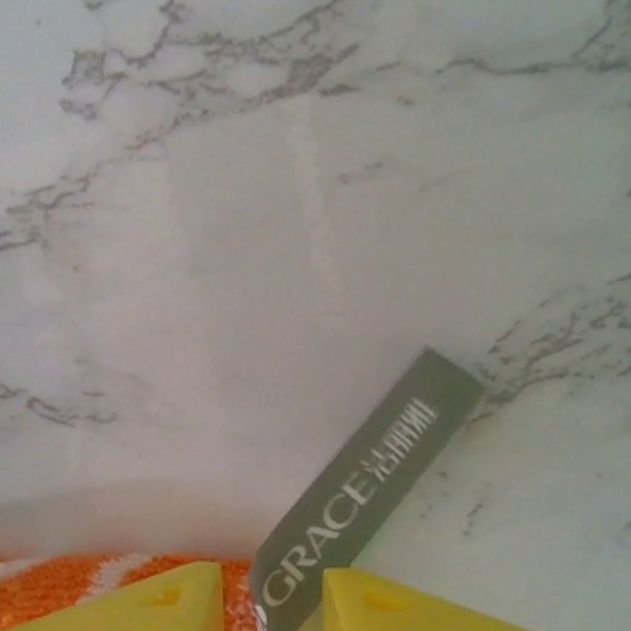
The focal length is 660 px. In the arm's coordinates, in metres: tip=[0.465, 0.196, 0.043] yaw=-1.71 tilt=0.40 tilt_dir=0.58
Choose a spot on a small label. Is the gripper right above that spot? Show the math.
Small label: at (338, 514)
Going straight down, the gripper lands at: (279, 586)
Gap right in the picture ≈ 0.008 m
Gap up in the picture ≈ 0.008 m
Picture right, in the arm's axes = (cos(yaw), sin(yaw)) = (cos(-1.71), sin(-1.71)) = (-0.139, -0.990)
Picture up, in the arm's axes = (-sin(yaw), cos(yaw)) = (0.990, -0.139)
Move = gap right * picture right + gap up * picture up = 0.008 * (-0.139, -0.990) + 0.008 * (0.990, -0.139) = (0.007, -0.009) m
New position = tip + move = (0.465, 0.196) + (0.007, -0.009) = (0.472, 0.187) m
Length of the move = sqrt(0.007^2 + (-0.009)^2) = 0.011 m
Lined up (within 0.02 m)? 0.011 < 0.02, so yes
